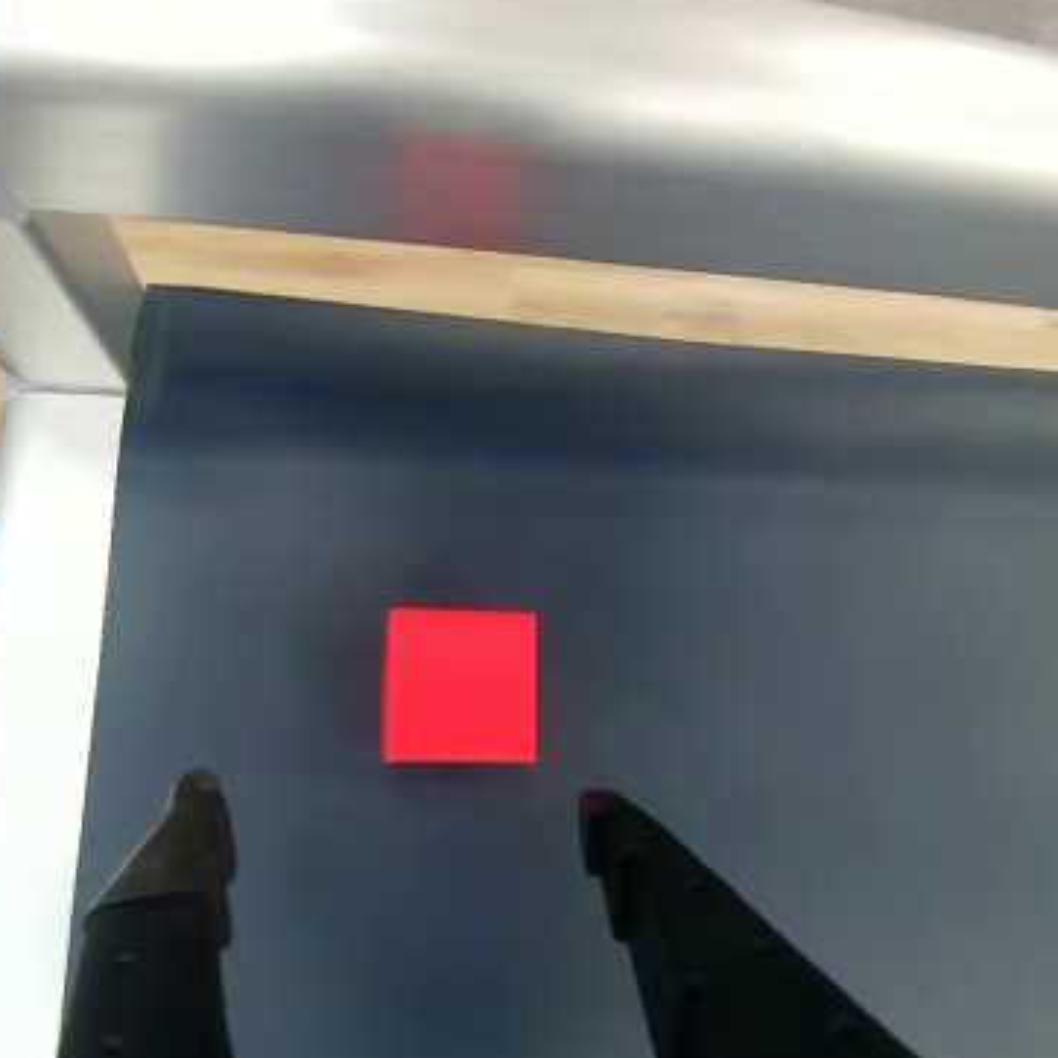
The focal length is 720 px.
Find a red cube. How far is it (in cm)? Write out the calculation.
Pixel: (457, 667)
Endpoints: (384, 685), (536, 685)
Span in the image = 536 - 384 = 152 px
Physical span: about 3.0 cm
Distance from the camera = focal length * physical span / span in the image = 720 * 3.0 / 152 = 14.2 cm
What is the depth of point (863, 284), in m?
0.132
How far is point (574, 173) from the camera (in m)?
0.108
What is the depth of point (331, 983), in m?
0.159
